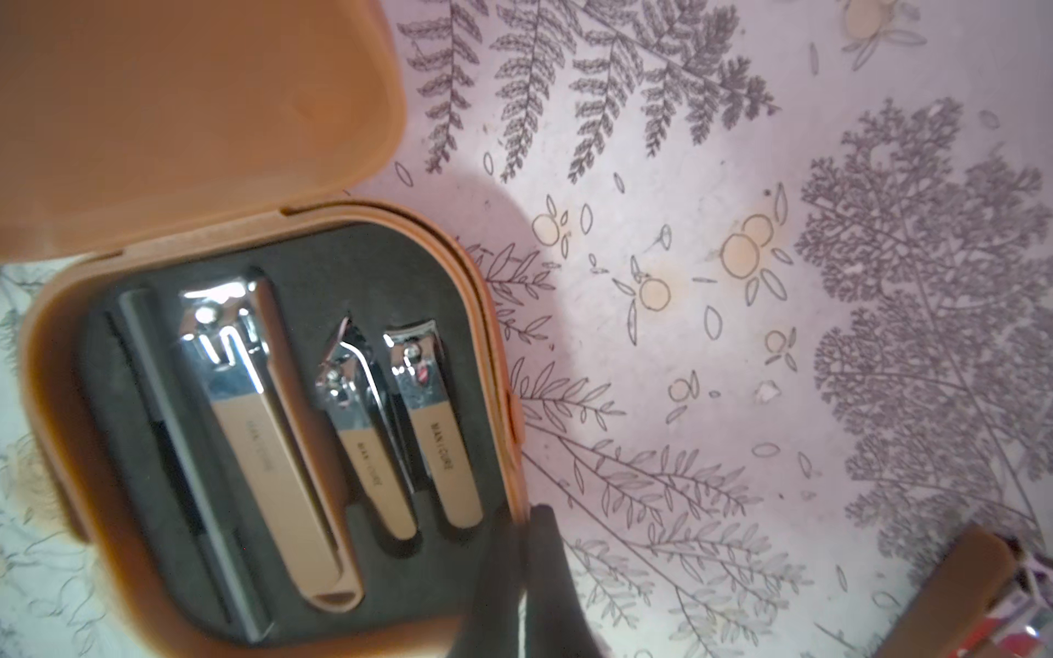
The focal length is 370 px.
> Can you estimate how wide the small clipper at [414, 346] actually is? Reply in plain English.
In reality, the small clipper at [414, 346] is 1.1 centimeters wide.
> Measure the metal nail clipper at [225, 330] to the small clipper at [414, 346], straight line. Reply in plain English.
The segment joining the metal nail clipper at [225, 330] and the small clipper at [414, 346] has a length of 4.2 centimeters.
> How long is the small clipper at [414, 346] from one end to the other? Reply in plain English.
The longest visible dimension of the small clipper at [414, 346] is 5.1 centimeters.
